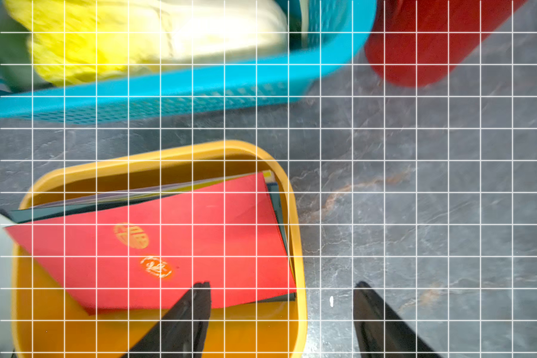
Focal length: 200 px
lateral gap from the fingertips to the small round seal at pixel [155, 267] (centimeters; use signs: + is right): -10.4
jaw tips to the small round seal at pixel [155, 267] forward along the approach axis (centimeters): 5.4
